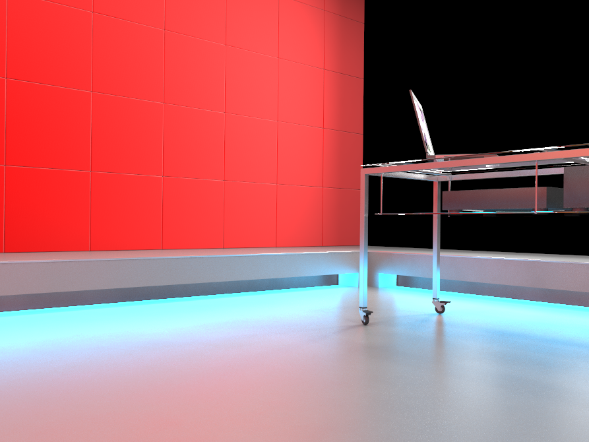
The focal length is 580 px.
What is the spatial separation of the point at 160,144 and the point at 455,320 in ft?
7.56

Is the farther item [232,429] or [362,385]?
[362,385]

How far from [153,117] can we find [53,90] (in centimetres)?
67

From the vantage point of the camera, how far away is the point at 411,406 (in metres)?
1.39

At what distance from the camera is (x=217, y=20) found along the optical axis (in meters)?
4.26

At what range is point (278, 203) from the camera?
4.64 m

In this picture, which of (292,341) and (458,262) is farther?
(458,262)

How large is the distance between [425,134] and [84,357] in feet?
5.28

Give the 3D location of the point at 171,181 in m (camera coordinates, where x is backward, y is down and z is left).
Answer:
(-4.02, -0.27, 0.85)

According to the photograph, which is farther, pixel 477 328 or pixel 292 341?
pixel 477 328

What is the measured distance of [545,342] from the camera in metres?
2.18

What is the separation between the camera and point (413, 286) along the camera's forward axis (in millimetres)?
4091

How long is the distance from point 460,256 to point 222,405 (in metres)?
2.51

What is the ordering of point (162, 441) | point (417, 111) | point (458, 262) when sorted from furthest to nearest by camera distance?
point (458, 262) → point (417, 111) → point (162, 441)

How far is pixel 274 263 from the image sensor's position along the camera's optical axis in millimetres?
3590

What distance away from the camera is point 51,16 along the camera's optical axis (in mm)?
3492

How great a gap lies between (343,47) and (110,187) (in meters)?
2.48

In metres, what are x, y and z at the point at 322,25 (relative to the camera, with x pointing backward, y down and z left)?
(-4.95, -1.65, -0.23)

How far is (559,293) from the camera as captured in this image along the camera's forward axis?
3.32 meters

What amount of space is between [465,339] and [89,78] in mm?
2744

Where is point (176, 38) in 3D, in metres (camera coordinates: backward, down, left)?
(-4.04, -1.26, 0.82)

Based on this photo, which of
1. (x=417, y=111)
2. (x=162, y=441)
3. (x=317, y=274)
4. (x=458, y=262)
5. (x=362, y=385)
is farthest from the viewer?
(x=317, y=274)

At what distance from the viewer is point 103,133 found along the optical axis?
12.1 ft
